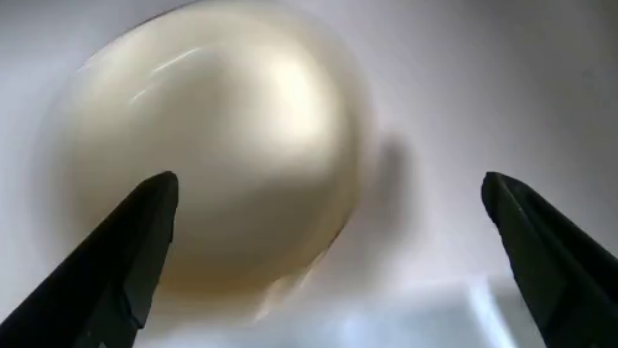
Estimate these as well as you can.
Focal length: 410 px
Tell me the distance between the camera and the spot at pixel (x=549, y=141).
a. 20.1cm
b. 41.9cm
a.
Please estimate how far the spot at pixel (x=549, y=141) lies from the spot at pixel (x=342, y=287).
a. 2.2cm
b. 7.0cm
c. 3.9cm
d. 12.5cm
d.
From this vantage point, how far off is the spot at pixel (x=279, y=138)?
a. 43.8cm
b. 84.1cm
c. 11.8cm
d. 22.8cm
d.
Based on this photo, what's the distance between the spot at pixel (x=337, y=134) and the spot at pixel (x=473, y=16)?
a. 5.7cm
b. 17.8cm
c. 10.1cm
c.
Determine whether the spot at pixel (x=403, y=61) is located at a distance greater than 34cm from the camera.
a. No
b. Yes
a.
Say the depth of the spot at pixel (x=337, y=134).
a. 10.3cm
b. 49.9cm
c. 22.7cm
d. 109.8cm
c.
